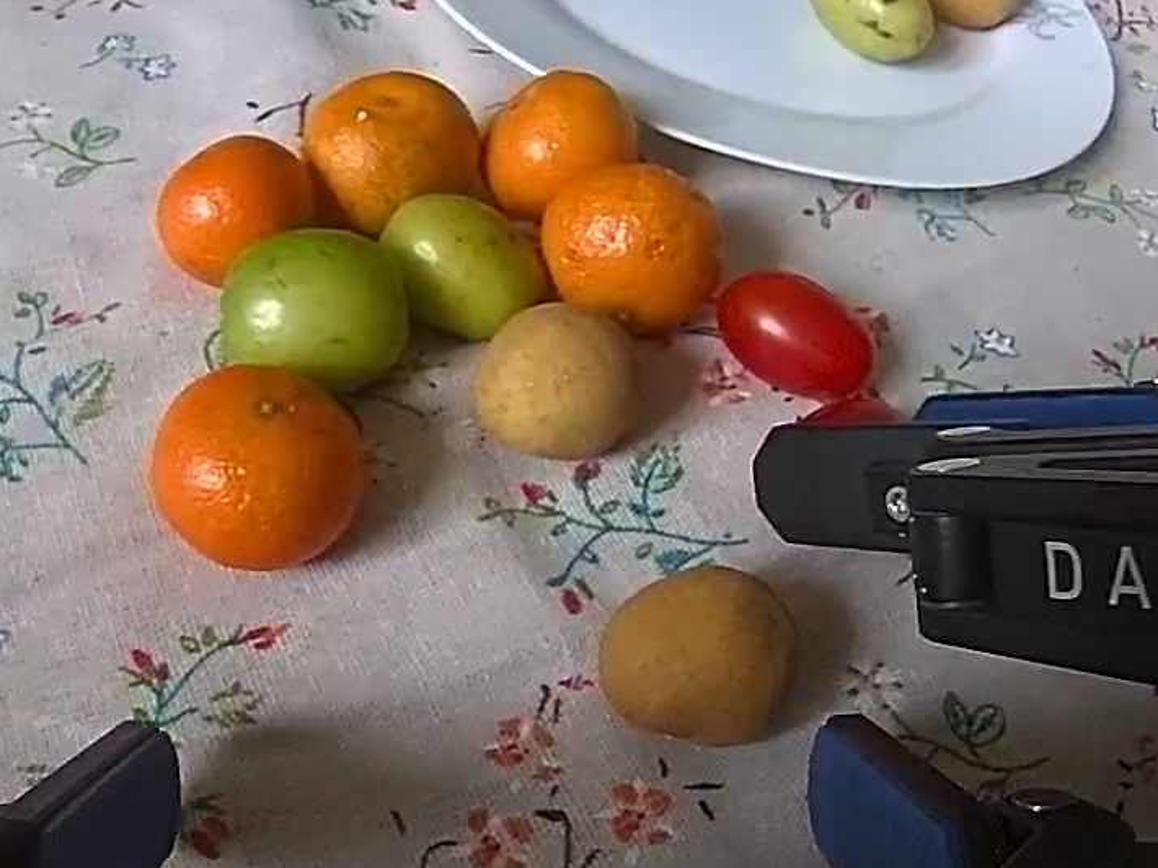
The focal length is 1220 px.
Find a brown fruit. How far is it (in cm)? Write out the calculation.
Location: (698, 646)
Opposite edges: (604, 631), (792, 673)
Apparent size = √((792 − 604)² + (673 − 631)²) = 193 px
Actual size ≈ 2.8 cm
Distance from the camera = focal length × actual size / apparent size = 1220 × 2.8 / 193 = 17.7 cm
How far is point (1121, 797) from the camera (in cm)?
17.7
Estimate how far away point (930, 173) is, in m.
0.26
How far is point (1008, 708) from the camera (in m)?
0.19
